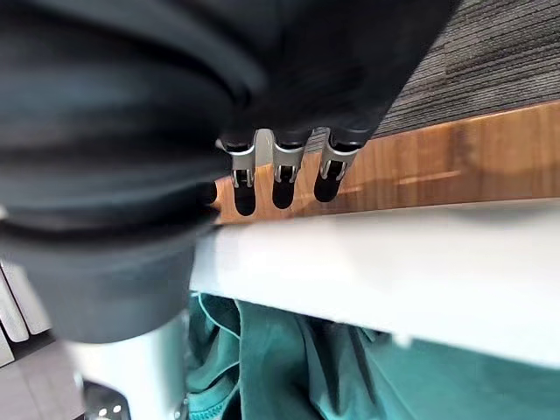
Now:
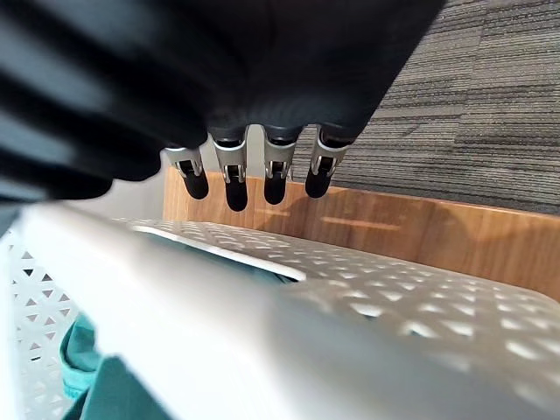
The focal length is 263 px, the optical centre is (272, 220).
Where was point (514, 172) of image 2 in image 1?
[517, 83]
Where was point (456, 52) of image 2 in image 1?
out of view
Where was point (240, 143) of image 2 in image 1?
on the gripper
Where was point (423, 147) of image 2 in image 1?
[415, 89]
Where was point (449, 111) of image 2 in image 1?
hidden
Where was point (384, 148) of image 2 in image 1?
hidden
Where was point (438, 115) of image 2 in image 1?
hidden
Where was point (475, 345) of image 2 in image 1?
out of view
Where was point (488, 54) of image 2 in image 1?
out of view
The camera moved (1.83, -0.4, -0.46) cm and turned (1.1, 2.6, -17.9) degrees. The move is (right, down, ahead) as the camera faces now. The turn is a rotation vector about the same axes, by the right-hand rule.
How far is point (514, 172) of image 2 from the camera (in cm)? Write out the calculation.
In image 1: (517, 83)
Lens distortion: small
With the camera's turn undone = (517, 83) rotated by (-1.1, -2.6, 17.9) degrees = (522, 171)
Shift in x = 522 − 514 = 8 px, too small to triangulate
Estimated depth ≈ 58.7 cm
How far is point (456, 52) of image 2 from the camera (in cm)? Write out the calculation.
In image 1: out of view, so can't triangulate
Estimated depth ≈ 65.0 cm
